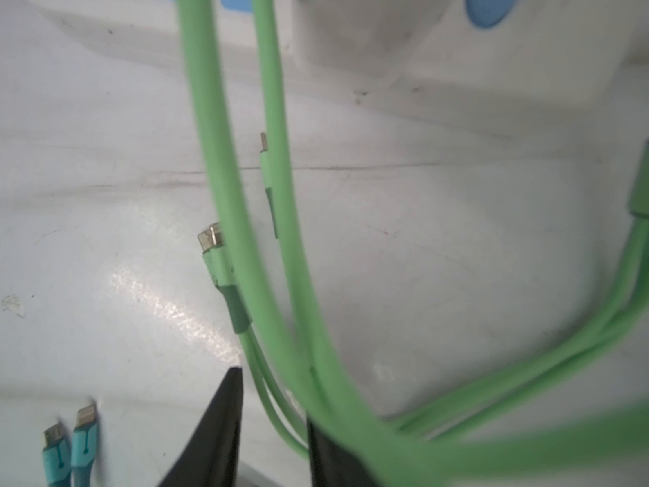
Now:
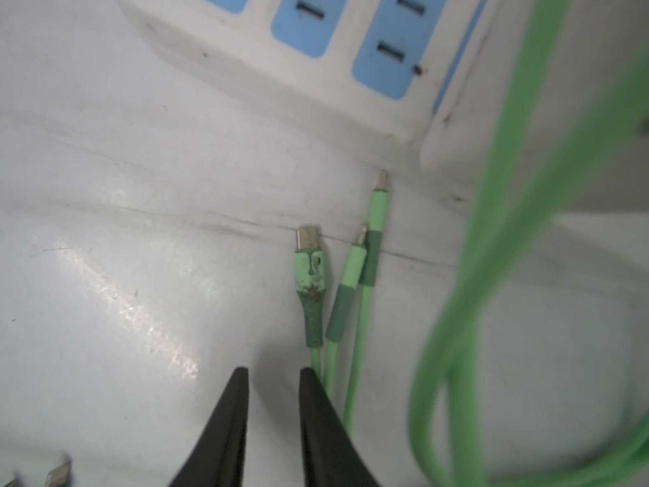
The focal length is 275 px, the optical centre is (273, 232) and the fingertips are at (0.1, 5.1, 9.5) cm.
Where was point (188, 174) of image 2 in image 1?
[137, 144]
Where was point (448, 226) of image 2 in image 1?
[370, 126]
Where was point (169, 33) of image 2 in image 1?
[80, 23]
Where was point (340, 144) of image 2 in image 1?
[250, 77]
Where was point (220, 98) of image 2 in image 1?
[148, 71]
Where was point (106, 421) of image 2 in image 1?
[115, 365]
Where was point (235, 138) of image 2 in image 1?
[168, 101]
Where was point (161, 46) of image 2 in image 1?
[84, 38]
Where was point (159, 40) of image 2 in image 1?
[78, 33]
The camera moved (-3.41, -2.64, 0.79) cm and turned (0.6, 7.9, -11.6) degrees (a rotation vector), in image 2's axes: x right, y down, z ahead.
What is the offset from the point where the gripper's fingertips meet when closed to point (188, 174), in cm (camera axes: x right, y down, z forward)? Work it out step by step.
Match in image 1: (137, 144)
Lens distortion: small
With the camera's turn undone = (137, 144) rotated by (-0.6, -7.9, 11.6) degrees = (110, 109)
Parallax in x = 110 − 188 = -78 px
Pixels from centre = 110 − 273 = -163 px
Depth = (focal length × move right − pixels from centre × move ahead) ÷ parallax = (275 × (-3.41) − (-163) × 0.79) ÷ (-78) = (-937.75 − (-128.77)) ÷ (-78) = -808.98 ÷ (-78) = 10.4 cm
Right of the camera ≈ -3.2 cm
Down from the camera ≈ -2.0 cm
Offset = (right, down, depth) − fingertips = (-3.2, -2.0, 10.4) − (0.1, 5.1, 9.5) = (-3.3, -7.1, 0.9) cm
Between the fingers? no
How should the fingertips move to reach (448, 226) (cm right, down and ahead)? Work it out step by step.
Match in image 1: (370, 126)
Lens distortion: small
With the camera's turn undone = (370, 126) rotated by (-0.6, -7.9, 11.6) degrees = (347, 151)
Parallax in x = 347 − 448 = -101 px
Pixels from centre = 347 − 273 = 74 px
Depth = (focal length × move right − pixels from centre × move ahead) ÷ parallax = (275 × (-3.41) − 74 × 0.79) ÷ (-101) = (-937.75 − 58.46) ÷ (-101) = -996.21 ÷ (-101) = 9.9 cm
Right of the camera = (x − centre x) × depth ÷ focal length = (448 − 273) × 9.9 ÷ 275 = 6.3 cm
Down from the camera = (y − centre y) × depth ÷ focal length = (226 − 232) × 9.9 ÷ 275 = -0.2 cm
Offset = (right, down, depth) − fingertips = (6.3, -0.2, 9.9) − (0.1, 5.1, 9.5) = (6.2, -5.3, 0.4) cm
Between the fingers? no
